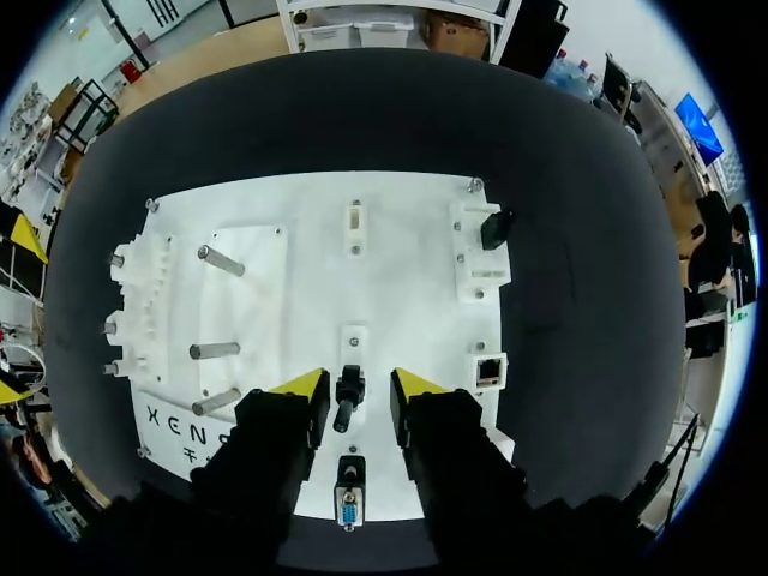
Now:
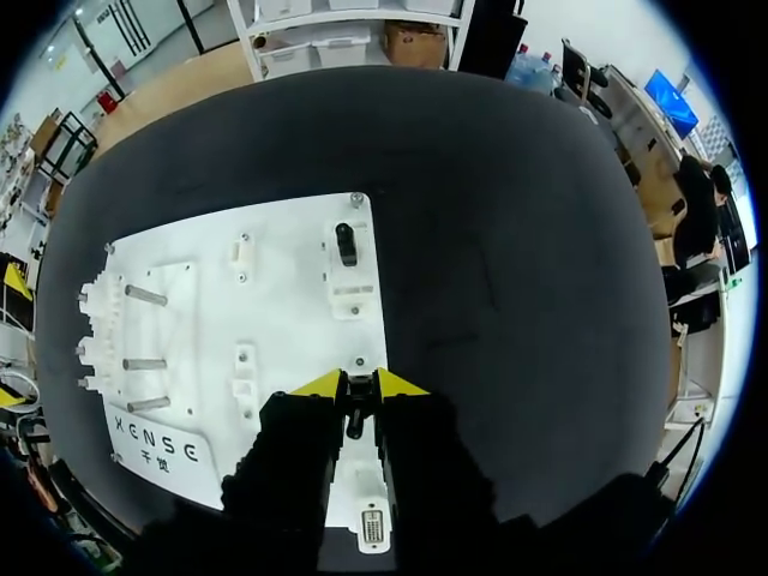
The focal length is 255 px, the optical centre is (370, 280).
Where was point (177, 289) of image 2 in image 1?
[260, 257]
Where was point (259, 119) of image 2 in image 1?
[347, 85]
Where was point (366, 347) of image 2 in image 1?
[487, 331]
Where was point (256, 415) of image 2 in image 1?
[363, 405]
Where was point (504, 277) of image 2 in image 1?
[583, 276]
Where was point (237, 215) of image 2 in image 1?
[340, 179]
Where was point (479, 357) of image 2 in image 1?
[563, 344]
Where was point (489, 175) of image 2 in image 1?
[569, 182]
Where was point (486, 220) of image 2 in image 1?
[570, 223]
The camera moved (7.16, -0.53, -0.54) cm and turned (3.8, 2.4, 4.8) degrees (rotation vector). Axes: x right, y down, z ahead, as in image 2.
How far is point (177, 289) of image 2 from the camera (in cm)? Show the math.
Same point in image 1: (260, 257)
Lens distortion: too large to triangulate
Estimated depth ≈ 15.6 cm
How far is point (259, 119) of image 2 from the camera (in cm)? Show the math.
Same point in image 1: (347, 85)
Lens distortion: too large to triangulate
Estimated depth ≈ 21.6 cm
